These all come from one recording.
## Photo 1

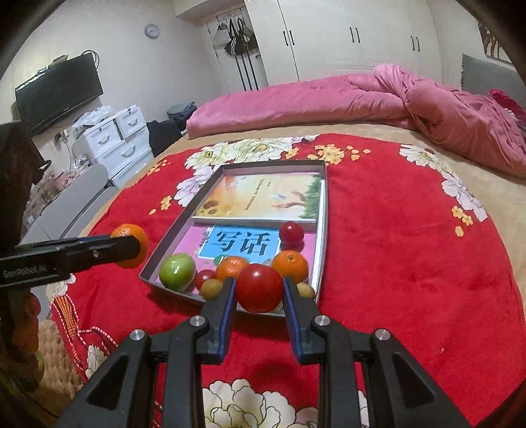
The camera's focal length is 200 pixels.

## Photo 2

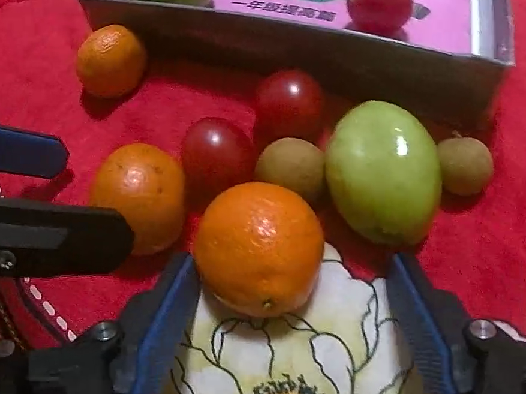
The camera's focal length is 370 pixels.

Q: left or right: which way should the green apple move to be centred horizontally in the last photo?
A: left
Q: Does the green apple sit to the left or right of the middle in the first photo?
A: left
